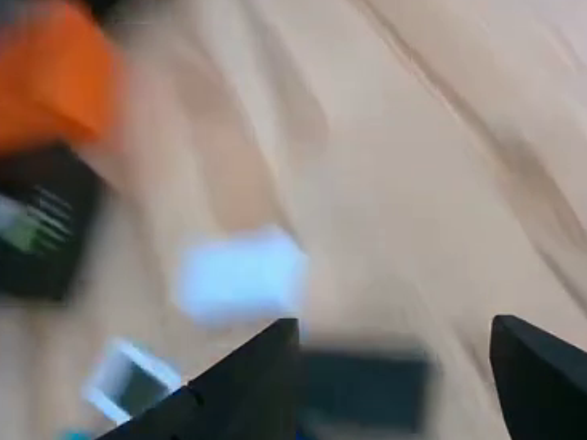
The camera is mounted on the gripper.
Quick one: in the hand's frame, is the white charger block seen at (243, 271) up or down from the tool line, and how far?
4.0cm down
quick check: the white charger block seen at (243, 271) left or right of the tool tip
left
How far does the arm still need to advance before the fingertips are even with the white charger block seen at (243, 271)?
roughly 13.9cm
